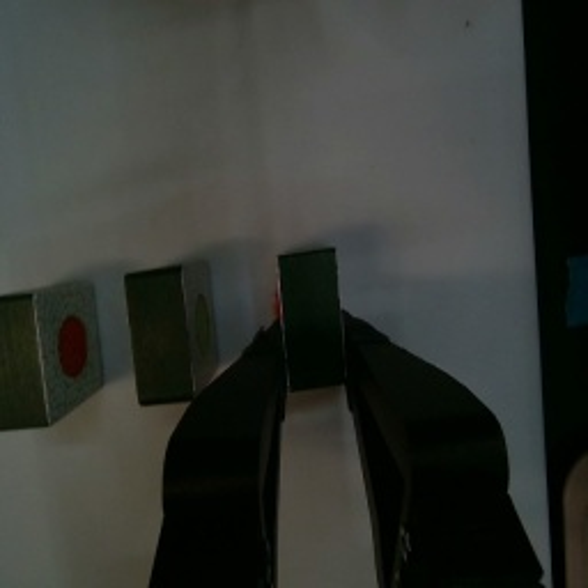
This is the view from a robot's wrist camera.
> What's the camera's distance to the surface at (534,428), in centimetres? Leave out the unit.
15.9
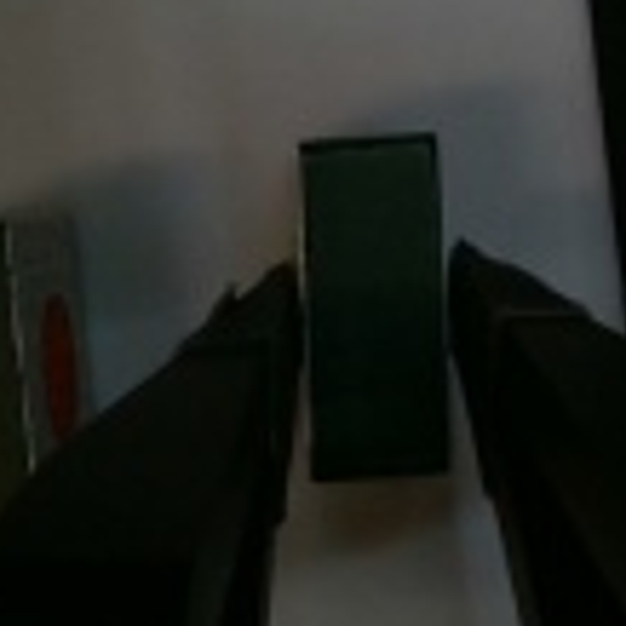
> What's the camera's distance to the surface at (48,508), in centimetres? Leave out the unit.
8.3
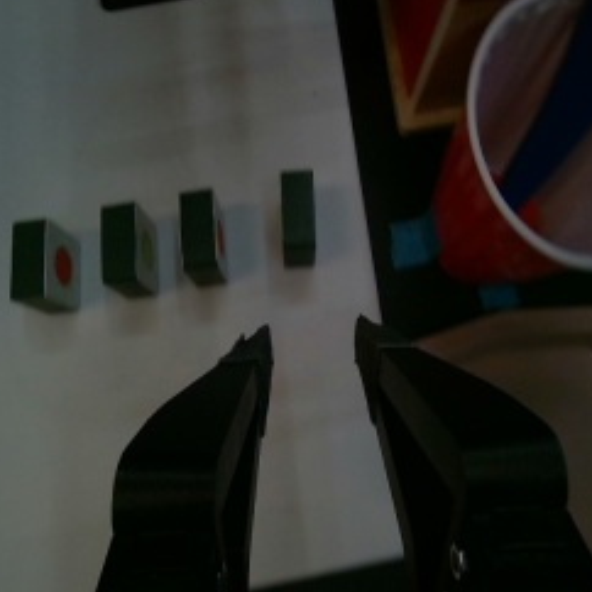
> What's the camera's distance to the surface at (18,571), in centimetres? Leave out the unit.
23.0
